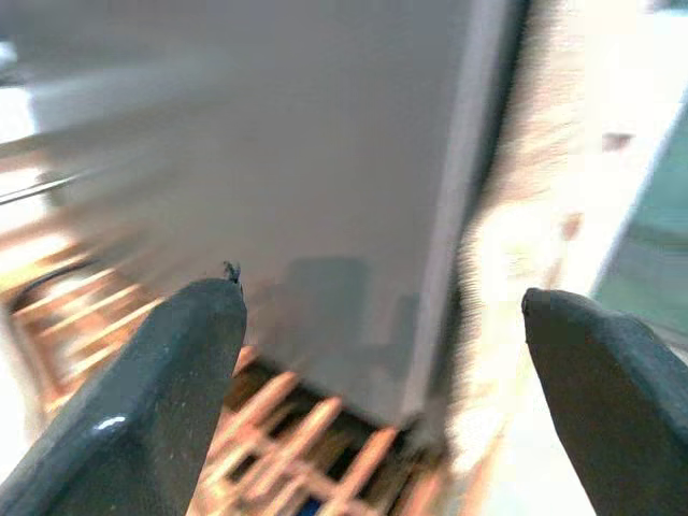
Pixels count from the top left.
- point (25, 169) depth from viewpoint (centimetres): 42.6
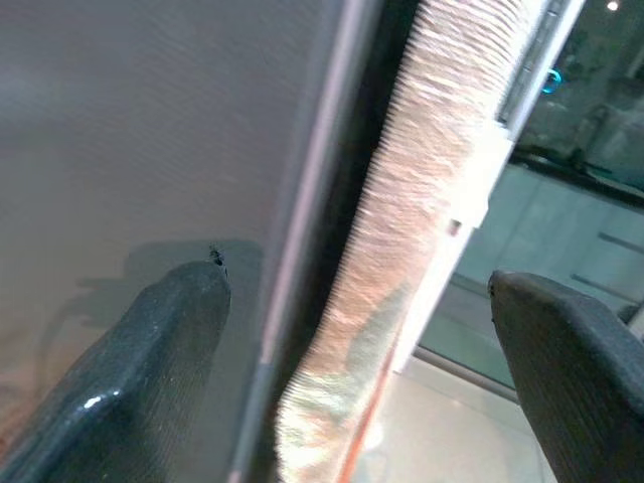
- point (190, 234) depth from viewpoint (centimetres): 14.0
